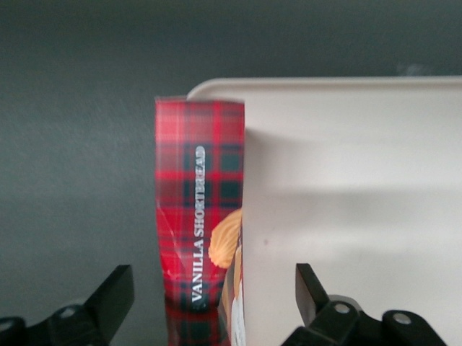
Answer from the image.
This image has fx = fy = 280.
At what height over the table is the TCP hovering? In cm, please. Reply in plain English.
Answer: The tool tip's height over the table is 7.5 cm.
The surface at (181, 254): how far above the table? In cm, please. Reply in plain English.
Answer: The surface at (181, 254) is 11.6 cm above the table.
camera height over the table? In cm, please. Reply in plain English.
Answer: The lens's height over the table is 23.7 cm.
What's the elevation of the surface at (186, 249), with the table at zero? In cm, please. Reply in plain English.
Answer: Measured up from the table, the surface at (186, 249) is at 11.6 cm.
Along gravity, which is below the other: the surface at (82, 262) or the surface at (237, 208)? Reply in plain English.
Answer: The one that's lower is the surface at (82, 262).
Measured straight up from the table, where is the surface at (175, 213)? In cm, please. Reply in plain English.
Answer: Measured up from the table, the surface at (175, 213) is at 11.6 cm.
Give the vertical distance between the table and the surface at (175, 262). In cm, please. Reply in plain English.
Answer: Measured up from the table, the surface at (175, 262) is at 11.5 cm.
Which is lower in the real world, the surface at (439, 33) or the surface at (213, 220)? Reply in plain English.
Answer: Of the surface at (439, 33) and the surface at (213, 220), the surface at (439, 33) is lower.
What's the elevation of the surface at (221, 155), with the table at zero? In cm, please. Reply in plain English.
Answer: Relative to the table, the height of the surface at (221, 155) is 11.4 cm.
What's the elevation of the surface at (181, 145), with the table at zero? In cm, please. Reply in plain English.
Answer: The surface at (181, 145) is 11.5 cm above the table.
